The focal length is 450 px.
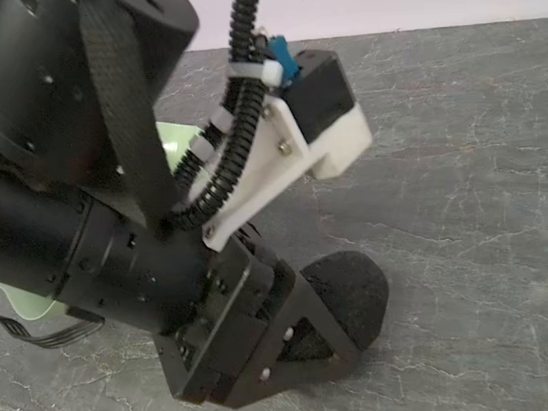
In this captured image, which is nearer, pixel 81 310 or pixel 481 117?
pixel 81 310

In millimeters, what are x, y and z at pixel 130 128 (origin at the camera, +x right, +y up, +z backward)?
(-43, 21, -133)

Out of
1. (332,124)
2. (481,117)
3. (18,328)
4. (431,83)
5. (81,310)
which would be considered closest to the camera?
(81,310)

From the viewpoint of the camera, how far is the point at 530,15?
536 mm

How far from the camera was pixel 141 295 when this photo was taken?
0.594ft

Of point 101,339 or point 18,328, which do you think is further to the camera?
point 18,328

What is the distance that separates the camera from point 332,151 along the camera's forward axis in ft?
0.699

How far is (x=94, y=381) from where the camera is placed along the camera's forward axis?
1.050 feet

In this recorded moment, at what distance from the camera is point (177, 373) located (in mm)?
183

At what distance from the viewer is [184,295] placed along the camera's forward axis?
0.190 meters

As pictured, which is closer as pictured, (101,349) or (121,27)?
(121,27)

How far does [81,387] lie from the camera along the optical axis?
320 mm

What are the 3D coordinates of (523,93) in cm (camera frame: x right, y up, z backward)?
(20.8, 8.6, -43.3)

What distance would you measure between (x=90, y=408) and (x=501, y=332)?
271mm

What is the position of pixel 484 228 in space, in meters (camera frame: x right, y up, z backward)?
(0.140, -0.017, -0.331)

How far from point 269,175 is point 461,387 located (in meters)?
0.154

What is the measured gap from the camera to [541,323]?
270mm

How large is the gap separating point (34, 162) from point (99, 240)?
0.040 metres

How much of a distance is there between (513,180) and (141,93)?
1.010 ft

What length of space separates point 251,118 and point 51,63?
76 millimetres

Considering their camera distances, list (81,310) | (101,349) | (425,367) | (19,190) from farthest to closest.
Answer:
(101,349) > (425,367) > (81,310) > (19,190)

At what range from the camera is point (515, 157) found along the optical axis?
1.234 ft

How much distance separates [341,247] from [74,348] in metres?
0.230
